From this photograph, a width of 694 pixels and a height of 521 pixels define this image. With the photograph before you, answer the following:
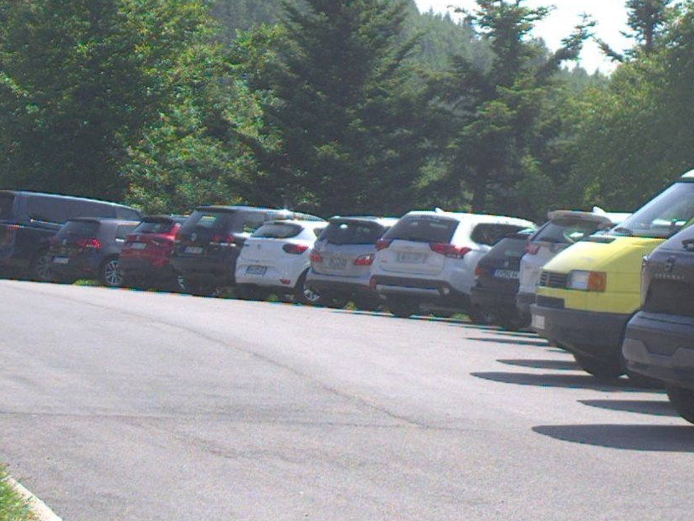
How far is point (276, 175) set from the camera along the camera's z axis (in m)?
64.1

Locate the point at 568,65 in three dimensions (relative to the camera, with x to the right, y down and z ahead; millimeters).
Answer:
(5007, -4370, 64851)

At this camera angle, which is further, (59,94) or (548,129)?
(59,94)

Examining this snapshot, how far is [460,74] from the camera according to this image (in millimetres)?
65670

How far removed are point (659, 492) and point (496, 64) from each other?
49.3 meters

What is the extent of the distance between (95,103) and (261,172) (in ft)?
15.0

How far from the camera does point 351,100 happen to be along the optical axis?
6492 cm

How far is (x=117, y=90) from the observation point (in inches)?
2833

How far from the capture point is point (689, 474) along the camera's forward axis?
16309 mm

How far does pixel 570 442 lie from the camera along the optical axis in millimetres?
18098

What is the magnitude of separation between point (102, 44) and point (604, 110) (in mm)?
19794

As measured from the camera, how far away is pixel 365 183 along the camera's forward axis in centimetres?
6341

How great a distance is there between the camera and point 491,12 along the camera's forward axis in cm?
6567

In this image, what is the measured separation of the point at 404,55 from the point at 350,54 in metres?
1.27

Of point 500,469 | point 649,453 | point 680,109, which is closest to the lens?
point 500,469

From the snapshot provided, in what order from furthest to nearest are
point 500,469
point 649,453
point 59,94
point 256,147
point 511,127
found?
point 59,94
point 256,147
point 511,127
point 649,453
point 500,469

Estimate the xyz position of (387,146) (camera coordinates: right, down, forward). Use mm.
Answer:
(894, -2525, 63791)

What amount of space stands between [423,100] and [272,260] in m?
13.9

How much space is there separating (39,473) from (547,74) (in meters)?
51.1

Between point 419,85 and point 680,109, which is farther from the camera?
point 419,85

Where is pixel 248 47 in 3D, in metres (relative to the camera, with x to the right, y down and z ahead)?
(-2.58, -5.55, 74.94)

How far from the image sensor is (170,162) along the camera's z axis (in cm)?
6983

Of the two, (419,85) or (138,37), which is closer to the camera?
(419,85)
